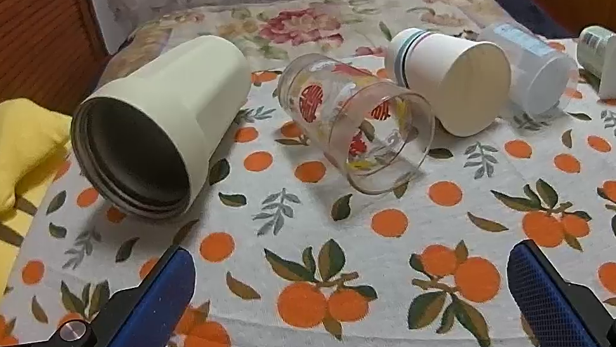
Could you tell me whether the translucent plastic cup at pixel (333, 90) would fit into a gap 14 cm wide? Reply YES or NO.

YES

How far is the white paper-like cup at pixel (464, 79) to the translucent plastic cup at pixel (333, 90)?

8.9 cm

Please tell me whether the translucent plastic cup at pixel (333, 90) or the yellow plush pillow at pixel (19, 133) is farther from the camera.

the yellow plush pillow

Work out how long the translucent plastic cup at pixel (333, 90) is.

11.3 cm

